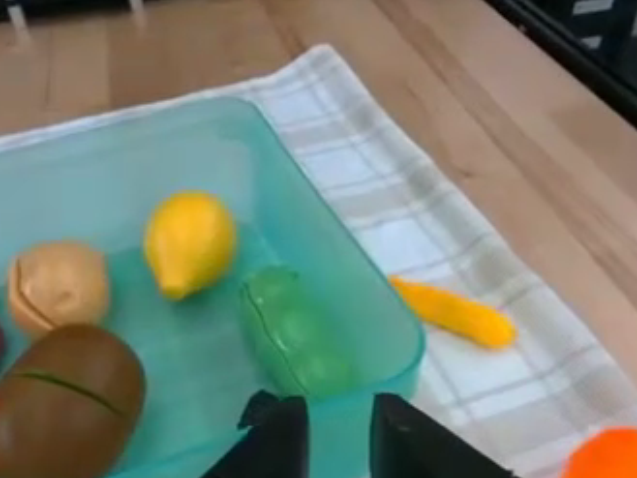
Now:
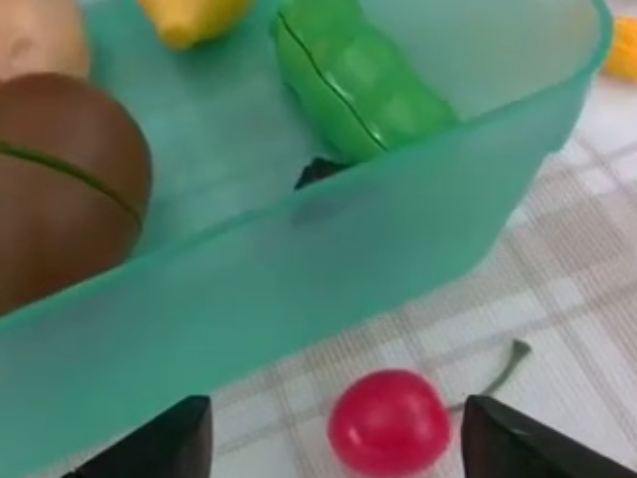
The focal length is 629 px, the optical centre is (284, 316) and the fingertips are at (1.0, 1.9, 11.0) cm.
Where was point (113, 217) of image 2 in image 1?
[115, 427]
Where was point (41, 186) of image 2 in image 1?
[70, 405]
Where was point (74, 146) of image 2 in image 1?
[94, 377]
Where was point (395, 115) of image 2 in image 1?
[313, 368]
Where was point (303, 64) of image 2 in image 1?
[257, 323]
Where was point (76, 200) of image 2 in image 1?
[92, 415]
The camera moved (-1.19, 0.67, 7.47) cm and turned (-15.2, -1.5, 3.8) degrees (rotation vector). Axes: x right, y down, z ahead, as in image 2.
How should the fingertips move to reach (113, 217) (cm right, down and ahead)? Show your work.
In image 1: (115, 427)
Lens distortion: small
Without the rotation = (115, 427) rotated by (15.2, 1.5, -3.8) degrees = (137, 269)
Disparity in y = 269 - 217 = 52 px
Pixels from centre = 269 - 316 = -47 px
Depth = (focal length * move down - pixels from centre * move ahead) / disparity = (629 * 0.67 - (-47) * 7.47) / 52 = (421.43 - (-351.09)) / 52 = 772.52 / 52 = 14.9 cm
Right of the camera = (x - centre x) * depth / focal length = (113 - 284) * 14.9 / 629 = -4.1 cm
Down from the camera = (y - centre y) * depth / focal length = (217 - 316) * 14.9 / 629 = -2.3 cm
From the fingertips = (right, down, depth) - fingertips = (-4.1, -2.3, 14.9) - (1.0, 1.9, 11.0) = (-5.1, -4.2, 3.9) cm
Between the fingers? no
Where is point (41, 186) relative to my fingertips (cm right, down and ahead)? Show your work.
In image 1: (70, 405)
Lens distortion: small
Without the rotation = (70, 405) rotated by (15.2, 1.5, -3.8) degrees = (90, 251)
Disparity in y = 251 - 186 = 65 px
Pixels from centre = 251 - 316 = -65 px
Depth = (focal length * move down - pixels from centre * move ahead) / disparity = (629 * 0.67 - (-65) * 7.47) / 65 = (421.43 - (-485.55)) / 65 = 906.98 / 65 = 14.0 cm
Right of the camera = (x - centre x) * depth / focal length = (41 - 284) * 14.0 / 629 = -5.4 cm
Down from the camera = (y - centre y) * depth / focal length = (186 - 316) * 14.0 / 629 = -2.9 cm
From the fingertips = (right, down, depth) - fingertips = (-5.4, -2.9, 14.0) - (1.0, 1.9, 11.0) = (-6.4, -4.8, 3.0) cm
Between the fingers? no
